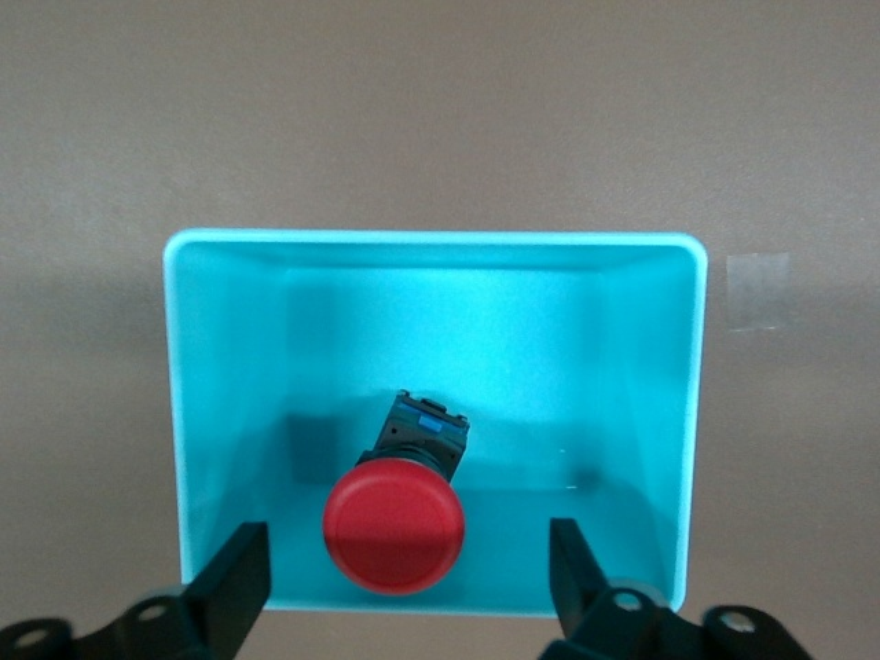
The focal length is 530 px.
What movement along the gripper's own three axes takes its tips to the cyan tray near (220, 358) (inches)? 2.3 in to the left / 2.2 in up / 0.1 in forward
Q: fingertip offset to the red button near (393, 525) in gripper frame (inches)? 0.1 in to the left / 0.6 in up / 1.0 in back
